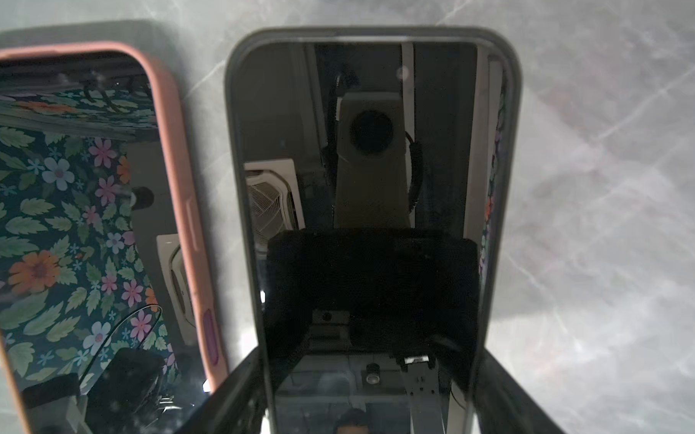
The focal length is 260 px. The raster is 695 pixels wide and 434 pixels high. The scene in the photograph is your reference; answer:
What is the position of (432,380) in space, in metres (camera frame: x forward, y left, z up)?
(0.082, -0.028, -0.049)

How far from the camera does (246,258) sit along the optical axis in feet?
0.331

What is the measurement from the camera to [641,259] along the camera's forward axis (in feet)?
0.320

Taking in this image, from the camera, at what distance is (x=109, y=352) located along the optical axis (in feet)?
0.352

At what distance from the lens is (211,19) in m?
0.089

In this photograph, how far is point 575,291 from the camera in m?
0.101

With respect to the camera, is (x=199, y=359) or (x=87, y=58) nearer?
(x=87, y=58)

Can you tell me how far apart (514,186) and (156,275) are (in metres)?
0.140

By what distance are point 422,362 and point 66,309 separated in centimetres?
13.2

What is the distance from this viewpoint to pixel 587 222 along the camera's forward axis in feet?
0.315

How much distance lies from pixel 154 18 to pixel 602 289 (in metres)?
0.194

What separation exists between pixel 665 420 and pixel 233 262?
202mm

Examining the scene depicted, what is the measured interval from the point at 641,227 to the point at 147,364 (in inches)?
7.91

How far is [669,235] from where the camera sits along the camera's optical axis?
0.096 metres

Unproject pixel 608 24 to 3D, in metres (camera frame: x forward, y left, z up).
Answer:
(0.085, -0.095, 0.066)

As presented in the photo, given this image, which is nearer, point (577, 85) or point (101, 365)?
point (577, 85)

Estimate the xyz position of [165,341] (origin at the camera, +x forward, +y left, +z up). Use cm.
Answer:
(10.6, 7.0, -4.5)

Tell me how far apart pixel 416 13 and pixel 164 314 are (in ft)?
0.455

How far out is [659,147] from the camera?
0.091m

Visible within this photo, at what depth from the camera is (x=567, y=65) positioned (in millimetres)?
87
